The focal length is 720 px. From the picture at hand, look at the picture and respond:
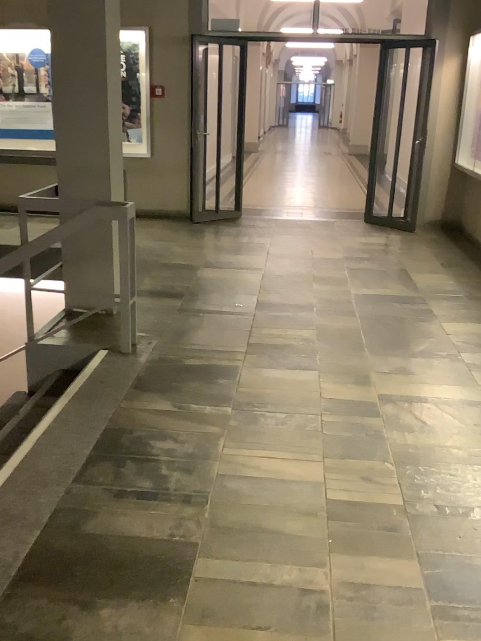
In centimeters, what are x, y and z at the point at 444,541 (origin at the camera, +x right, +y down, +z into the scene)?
(74, 80, 259)

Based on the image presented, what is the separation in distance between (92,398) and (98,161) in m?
1.87

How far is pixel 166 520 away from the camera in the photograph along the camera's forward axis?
267 centimetres

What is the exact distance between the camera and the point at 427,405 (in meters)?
3.80

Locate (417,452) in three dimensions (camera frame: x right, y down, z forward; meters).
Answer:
(0.80, 0.60, 3.27)

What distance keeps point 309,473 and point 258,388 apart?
0.95m

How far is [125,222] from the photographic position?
447cm

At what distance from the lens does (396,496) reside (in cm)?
289

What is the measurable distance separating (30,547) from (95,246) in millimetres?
2326

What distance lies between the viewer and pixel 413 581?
2368 millimetres

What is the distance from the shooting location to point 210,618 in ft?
7.09

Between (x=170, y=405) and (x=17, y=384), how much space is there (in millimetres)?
1365

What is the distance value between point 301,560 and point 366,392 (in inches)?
63.8

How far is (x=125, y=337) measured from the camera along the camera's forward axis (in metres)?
4.45

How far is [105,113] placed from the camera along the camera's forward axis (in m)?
4.84

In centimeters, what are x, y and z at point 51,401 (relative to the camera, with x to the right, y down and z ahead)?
(-102, 44, 385)

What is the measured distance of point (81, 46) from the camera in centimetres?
472
